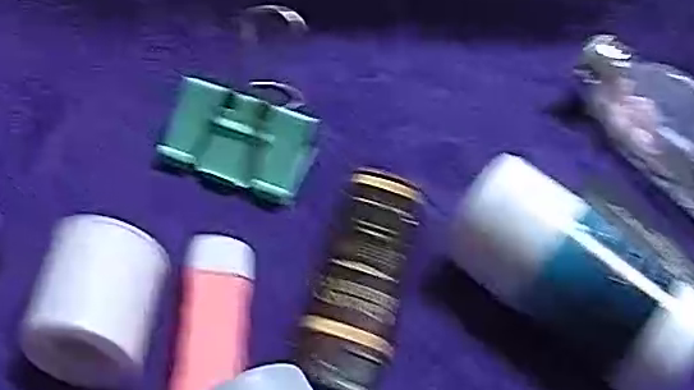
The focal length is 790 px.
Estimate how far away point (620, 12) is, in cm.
31.3
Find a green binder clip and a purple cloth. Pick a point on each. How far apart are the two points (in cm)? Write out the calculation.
Green binder clip: at (244, 141), depth ~ 23.4 cm
Purple cloth: at (9, 95), depth ~ 23.2 cm
Offset in the image plane ~ 7.4 cm
Depth offset = 23.4 - 23.2 = 0.2 cm
Distance = sqrt(offset in the image plane**2 + depth offset**2) = sqrt(7.4**2 + 0.2**2) = 7.4 cm
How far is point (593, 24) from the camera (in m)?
0.313
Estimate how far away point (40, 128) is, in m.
0.238
